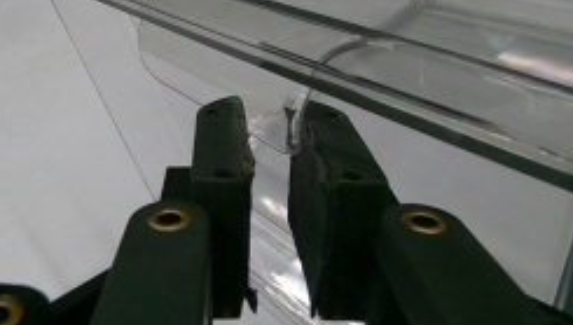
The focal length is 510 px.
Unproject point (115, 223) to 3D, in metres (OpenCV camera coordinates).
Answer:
(-0.076, 0.027, 0.221)

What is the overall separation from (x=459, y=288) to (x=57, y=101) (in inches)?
11.80

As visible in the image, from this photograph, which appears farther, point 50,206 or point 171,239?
point 50,206

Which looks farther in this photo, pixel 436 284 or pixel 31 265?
pixel 31 265

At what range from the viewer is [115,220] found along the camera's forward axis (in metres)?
0.222

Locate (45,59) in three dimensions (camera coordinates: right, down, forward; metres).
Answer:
(-0.178, -0.076, 0.353)

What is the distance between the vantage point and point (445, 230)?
0.071m

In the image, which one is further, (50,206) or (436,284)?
(50,206)

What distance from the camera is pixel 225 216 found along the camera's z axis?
0.077 meters

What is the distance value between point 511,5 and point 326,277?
9.41 inches

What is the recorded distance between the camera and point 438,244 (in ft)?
0.224

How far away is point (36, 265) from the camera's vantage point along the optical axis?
0.212m

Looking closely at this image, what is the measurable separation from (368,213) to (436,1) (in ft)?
0.811

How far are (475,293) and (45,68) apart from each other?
0.349m

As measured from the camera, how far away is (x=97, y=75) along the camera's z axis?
168 mm

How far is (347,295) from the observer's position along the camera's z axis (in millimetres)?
84

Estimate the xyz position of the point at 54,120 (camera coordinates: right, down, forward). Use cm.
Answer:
(-13.9, -2.5, 29.0)

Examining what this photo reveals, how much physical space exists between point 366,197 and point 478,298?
0.021 meters

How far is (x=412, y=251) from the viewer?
6.7cm

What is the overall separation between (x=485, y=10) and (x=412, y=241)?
0.244 meters

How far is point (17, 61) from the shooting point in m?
0.359
